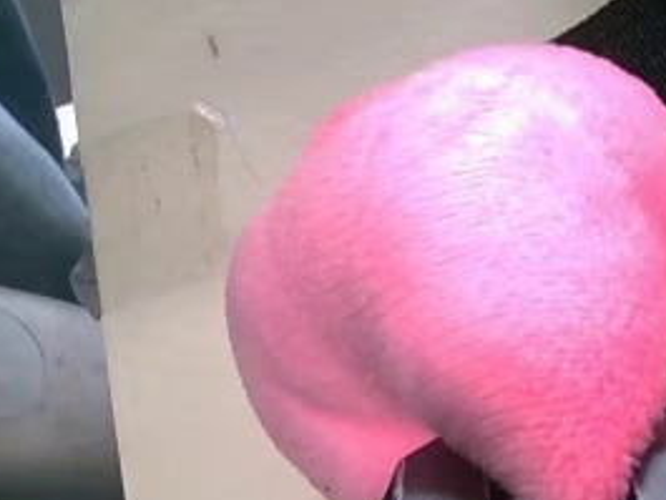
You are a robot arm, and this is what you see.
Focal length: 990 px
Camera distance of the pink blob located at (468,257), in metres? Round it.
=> about 0.08 m
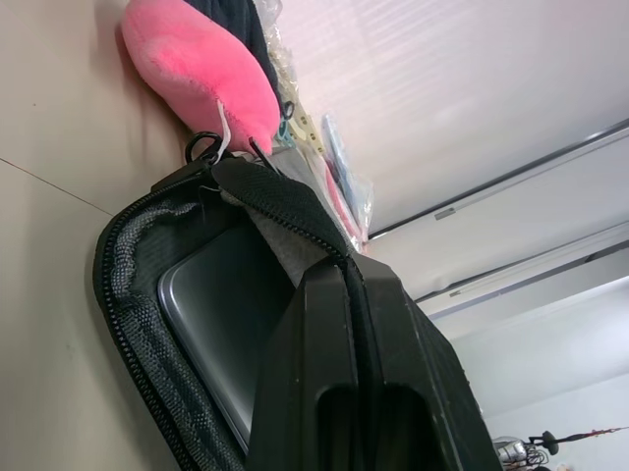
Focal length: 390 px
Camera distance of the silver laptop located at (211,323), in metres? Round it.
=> about 0.12 m
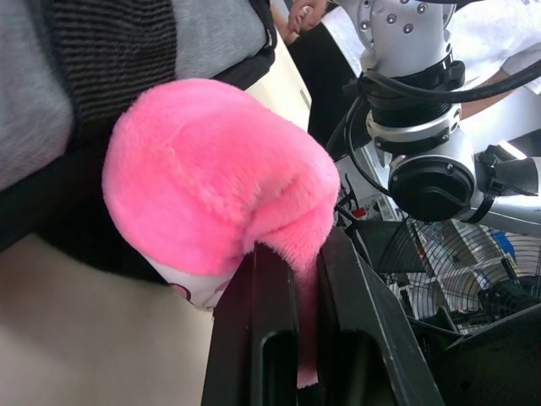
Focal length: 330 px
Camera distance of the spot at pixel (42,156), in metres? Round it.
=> about 0.07 m
